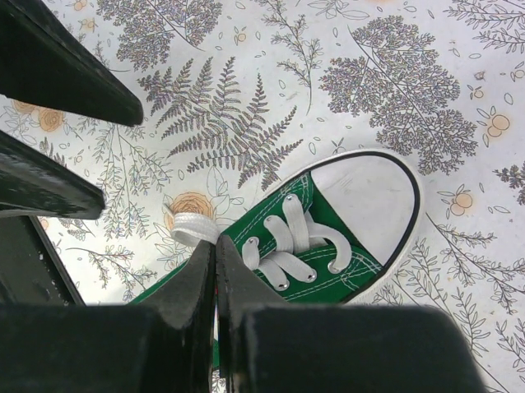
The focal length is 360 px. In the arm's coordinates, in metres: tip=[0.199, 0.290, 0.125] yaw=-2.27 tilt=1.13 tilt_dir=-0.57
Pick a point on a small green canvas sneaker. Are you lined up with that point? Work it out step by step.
Small green canvas sneaker: at (322, 237)
Spot straight below the gripper: (260, 261)
Error right in the picture ~ 0.044 m
Error up in the picture ~ 0.010 m
Picture right, in the arm's axes = (cos(yaw), sin(yaw)) = (cos(-2.27), sin(-2.27)) = (-0.644, -0.765)
Picture up, in the arm's axes = (-sin(yaw), cos(yaw)) = (0.765, -0.644)
Move = error right * picture right + error up * picture up = 0.044 * (-0.644, -0.765) + 0.010 * (0.765, -0.644) = (-0.021, -0.040) m
Target = tip + move = (0.199, 0.290) + (-0.021, -0.040) = (0.178, 0.250) m
Distance to move = sqrt((-0.021)**2 + (-0.040)**2) = 0.045 m
Lined up (within 0.02 m)? 0.045 >= 0.02, so no
